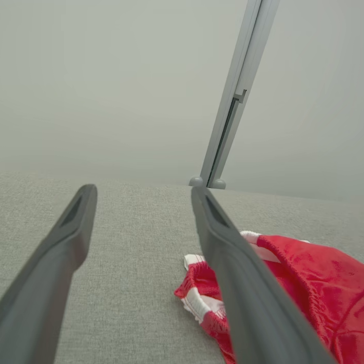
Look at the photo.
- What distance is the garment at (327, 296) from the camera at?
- Depth: 0.236 metres.
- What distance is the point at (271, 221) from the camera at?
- Depth: 0.390 metres.
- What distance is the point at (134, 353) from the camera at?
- Depth: 0.187 metres.
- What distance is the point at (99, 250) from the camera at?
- Depth: 0.266 metres.
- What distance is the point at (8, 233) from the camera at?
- Depth: 0.261 metres.
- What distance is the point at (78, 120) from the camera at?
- Depth: 0.649 metres.
